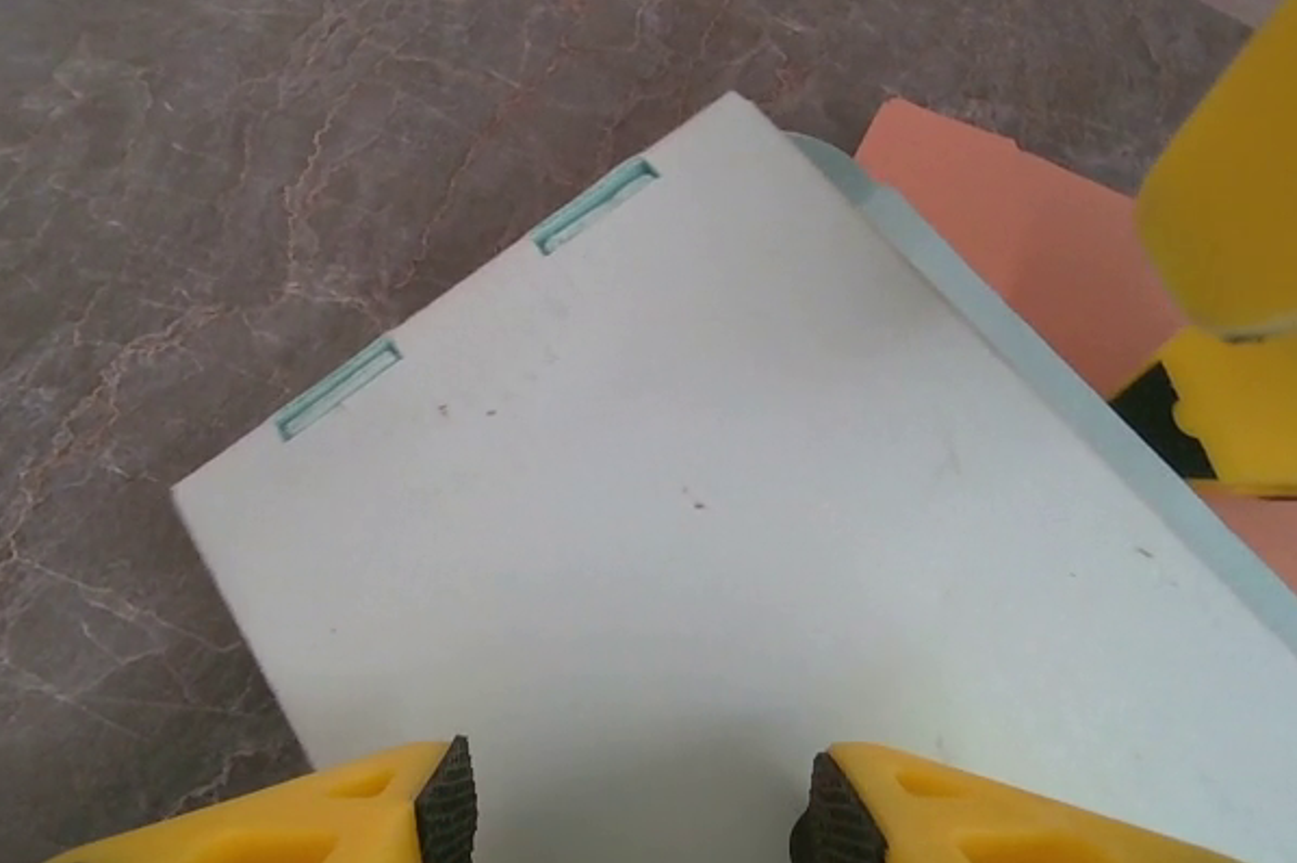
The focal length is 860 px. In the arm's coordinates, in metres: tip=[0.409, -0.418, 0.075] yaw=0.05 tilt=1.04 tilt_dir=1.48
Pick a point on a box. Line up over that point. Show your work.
Box: pixel (708, 488)
Where the gripper would land: (614, 810)
Gap right in the image ≈ 0.010 m
Gap up in the image ≈ 0.040 m
Image right, in the arm's axes = (cos(yaw), sin(yaw)) = (cos(0.05), sin(0.05)) = (0.999, 0.050)
Image up, in the arm's axes = (-sin(yaw), cos(yaw)) = (-0.050, 0.999)
Move = gap right × image right + gap up × image up = 0.010 × (0.999, 0.050) + 0.040 × (-0.050, 0.999) = (0.008, 0.040) m
New position = tip + move = (0.409, -0.418) + (0.008, 0.040) = (0.417, -0.378) m
Distance to move = √(0.008² + 0.040²) = 0.041 m
Lined up before the move (within 0.02 m)? 0.041 ≥ 0.02, so no
